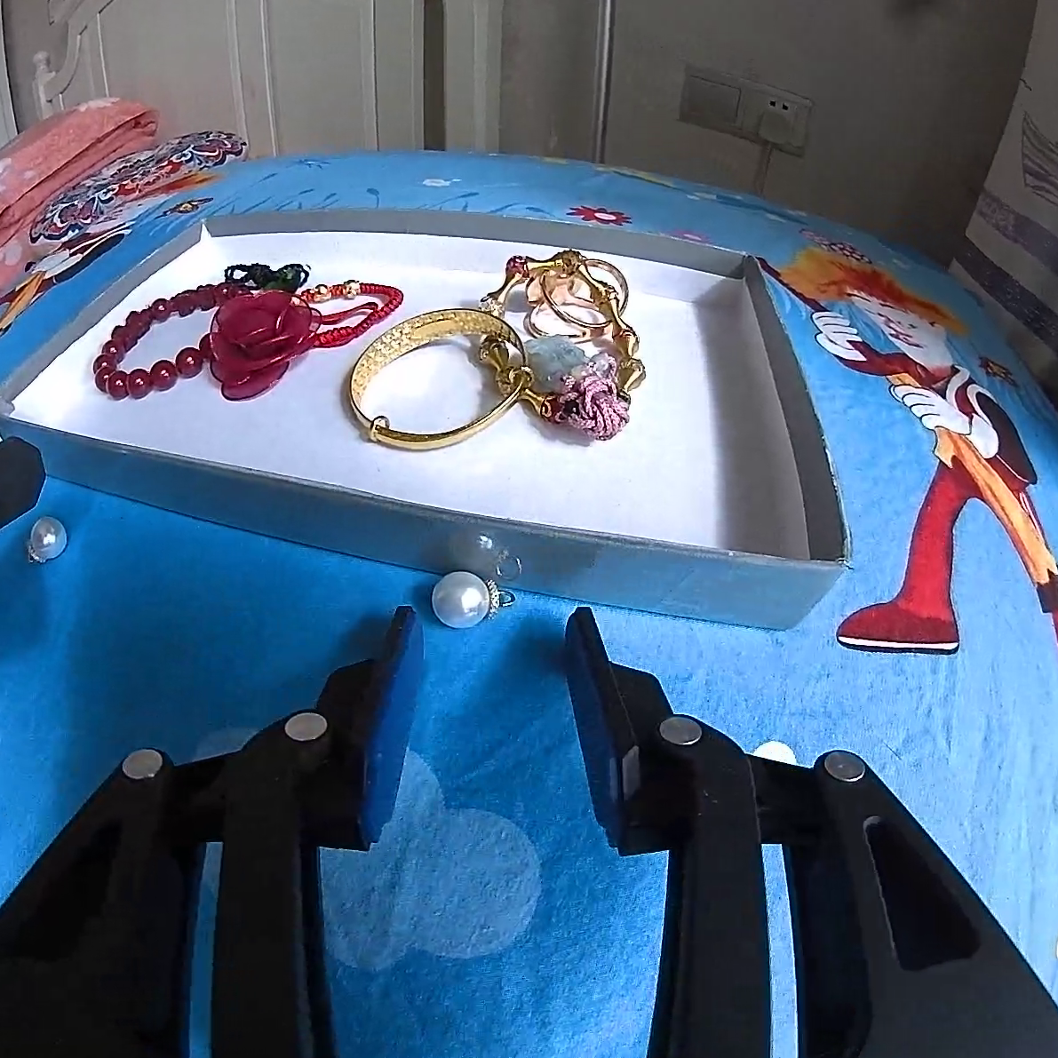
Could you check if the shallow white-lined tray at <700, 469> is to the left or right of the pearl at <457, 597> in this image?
Right.
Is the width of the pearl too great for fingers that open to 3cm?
No.
